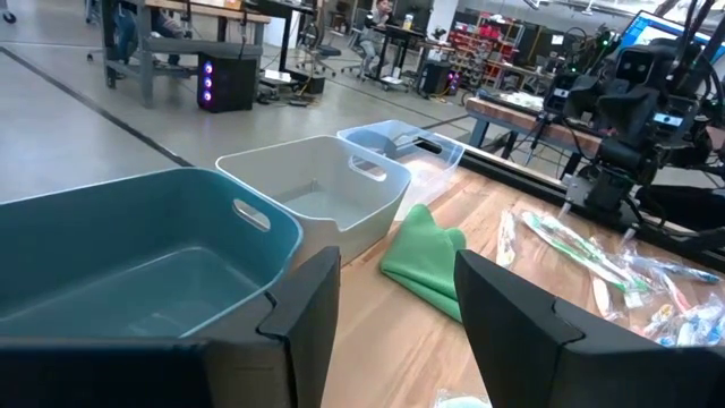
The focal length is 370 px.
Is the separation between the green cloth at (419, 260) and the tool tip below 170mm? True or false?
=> false
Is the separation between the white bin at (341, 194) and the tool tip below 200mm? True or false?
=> false
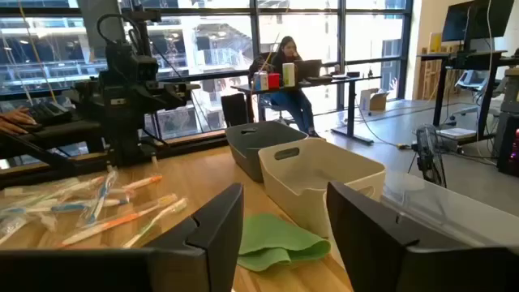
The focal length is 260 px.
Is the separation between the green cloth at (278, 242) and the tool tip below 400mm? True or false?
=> true
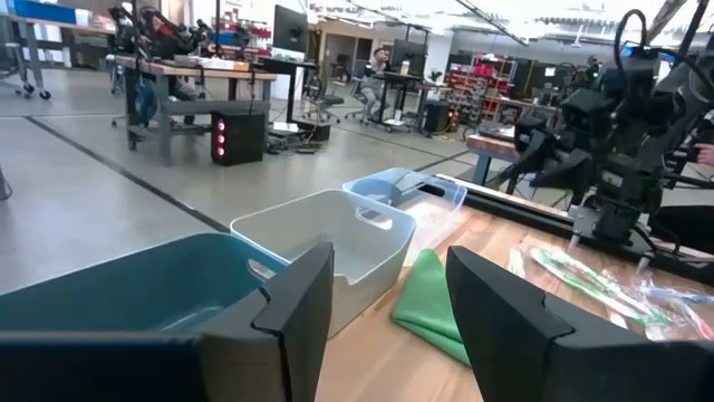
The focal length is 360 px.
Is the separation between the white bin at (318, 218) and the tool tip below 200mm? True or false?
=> false
